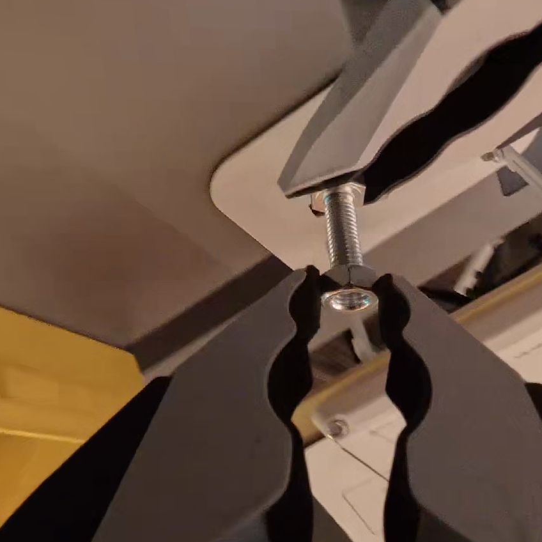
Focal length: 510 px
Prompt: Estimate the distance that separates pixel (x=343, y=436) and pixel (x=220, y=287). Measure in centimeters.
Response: About 21.0 cm, straight-line.

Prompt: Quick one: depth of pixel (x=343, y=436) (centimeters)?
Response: That's 25.4 cm.

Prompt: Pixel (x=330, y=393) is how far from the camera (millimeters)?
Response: About 273 mm.

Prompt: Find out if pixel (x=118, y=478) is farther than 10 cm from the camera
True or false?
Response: False.

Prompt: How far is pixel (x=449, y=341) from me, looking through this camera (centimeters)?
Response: Somewhere near 10.0 cm.

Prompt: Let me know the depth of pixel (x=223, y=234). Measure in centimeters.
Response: It's roughly 38.9 cm from the lens.

